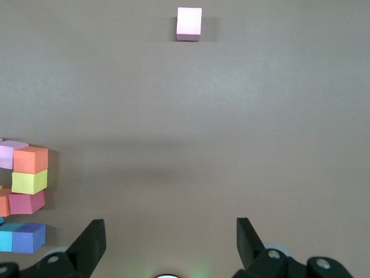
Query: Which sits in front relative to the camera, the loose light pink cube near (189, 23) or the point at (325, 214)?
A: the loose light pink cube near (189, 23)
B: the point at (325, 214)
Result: A
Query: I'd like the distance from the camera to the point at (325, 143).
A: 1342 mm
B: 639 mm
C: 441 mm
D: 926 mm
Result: B
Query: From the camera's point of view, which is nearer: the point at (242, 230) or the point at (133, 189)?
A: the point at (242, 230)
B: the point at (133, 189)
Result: A
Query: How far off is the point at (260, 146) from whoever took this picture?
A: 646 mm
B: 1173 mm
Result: A
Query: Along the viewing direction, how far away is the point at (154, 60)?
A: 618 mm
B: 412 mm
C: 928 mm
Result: A
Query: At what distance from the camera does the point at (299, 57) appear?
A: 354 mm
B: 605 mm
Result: B
